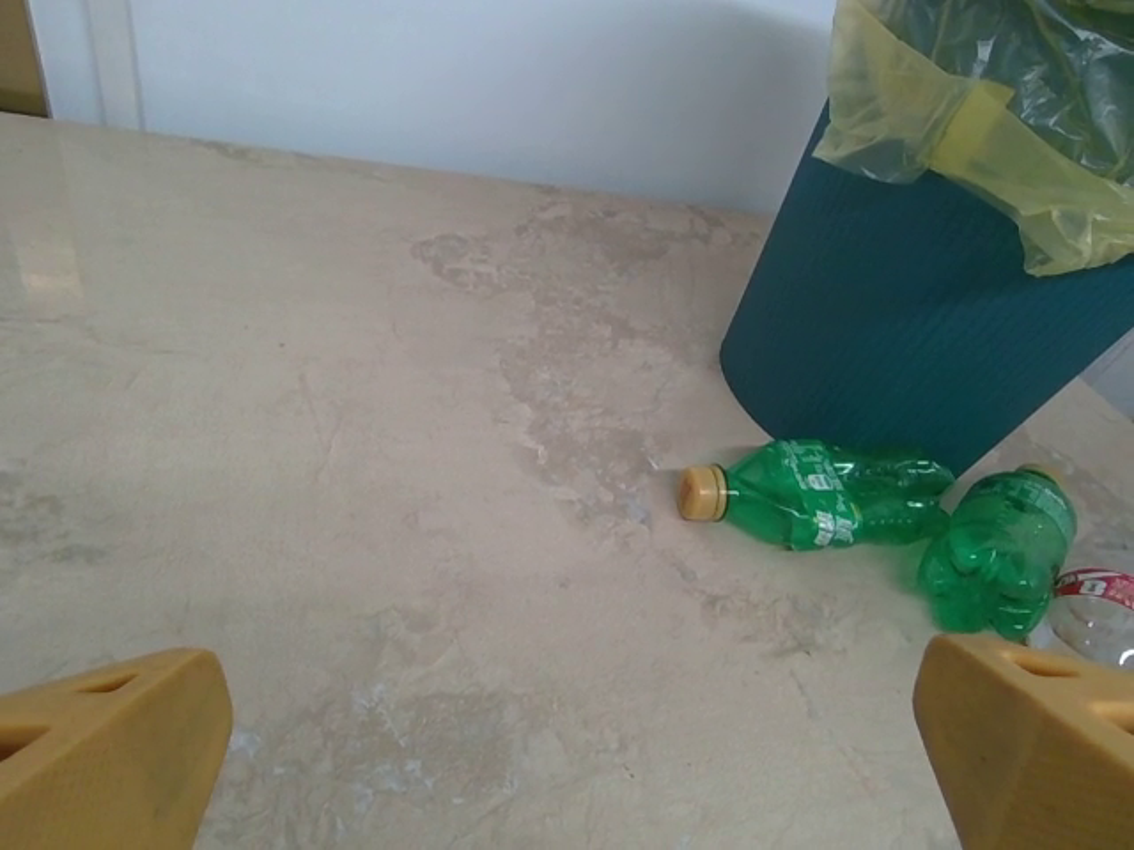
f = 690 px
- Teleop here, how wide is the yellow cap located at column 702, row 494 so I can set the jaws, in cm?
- 2.5 cm
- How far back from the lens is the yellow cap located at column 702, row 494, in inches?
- 14.9 in
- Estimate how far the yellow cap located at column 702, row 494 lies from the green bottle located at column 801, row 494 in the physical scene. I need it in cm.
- 5.6 cm
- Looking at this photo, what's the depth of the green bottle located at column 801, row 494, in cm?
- 38.2 cm
